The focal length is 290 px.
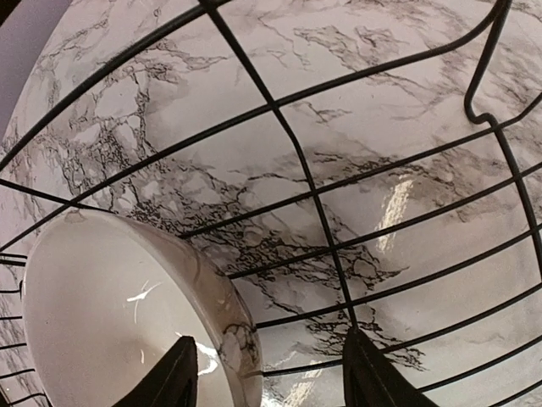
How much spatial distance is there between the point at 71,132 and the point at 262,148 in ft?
0.663

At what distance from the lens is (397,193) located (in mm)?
141

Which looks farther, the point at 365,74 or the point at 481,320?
the point at 365,74

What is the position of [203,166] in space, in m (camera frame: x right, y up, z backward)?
(-0.038, 0.022, -0.180)

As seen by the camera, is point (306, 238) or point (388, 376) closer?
point (388, 376)

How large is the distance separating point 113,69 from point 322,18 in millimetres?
192

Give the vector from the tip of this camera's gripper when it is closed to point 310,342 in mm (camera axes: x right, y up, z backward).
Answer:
(24, -24, -50)

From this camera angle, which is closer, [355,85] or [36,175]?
[355,85]

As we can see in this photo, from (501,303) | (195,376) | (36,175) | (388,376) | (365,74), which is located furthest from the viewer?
(36,175)

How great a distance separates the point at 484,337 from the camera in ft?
0.370

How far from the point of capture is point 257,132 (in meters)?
0.172

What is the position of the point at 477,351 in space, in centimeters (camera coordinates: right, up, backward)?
(11.4, -8.0, -11.3)

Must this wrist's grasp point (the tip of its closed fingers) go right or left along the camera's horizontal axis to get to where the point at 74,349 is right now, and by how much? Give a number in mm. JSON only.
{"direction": "left", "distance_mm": 99}

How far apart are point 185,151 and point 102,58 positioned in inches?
6.62

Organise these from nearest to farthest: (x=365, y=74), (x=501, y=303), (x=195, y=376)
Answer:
(x=195, y=376) → (x=501, y=303) → (x=365, y=74)

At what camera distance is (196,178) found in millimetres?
180

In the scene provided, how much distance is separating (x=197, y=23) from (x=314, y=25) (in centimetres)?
9.8

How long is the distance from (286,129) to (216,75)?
0.068m

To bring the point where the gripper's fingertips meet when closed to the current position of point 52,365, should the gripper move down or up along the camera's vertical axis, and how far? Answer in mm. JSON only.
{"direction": "down", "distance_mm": 30}

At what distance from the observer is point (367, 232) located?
5.65 inches

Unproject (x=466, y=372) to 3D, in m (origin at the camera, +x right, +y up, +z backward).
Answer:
(0.109, -0.092, -0.113)

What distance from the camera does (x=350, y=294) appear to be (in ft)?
0.464

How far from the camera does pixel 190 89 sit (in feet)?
0.636

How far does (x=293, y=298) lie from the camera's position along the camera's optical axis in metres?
0.150

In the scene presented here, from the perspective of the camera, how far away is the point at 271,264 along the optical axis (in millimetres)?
157

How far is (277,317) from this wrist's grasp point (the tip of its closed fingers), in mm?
59

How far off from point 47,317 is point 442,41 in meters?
0.272
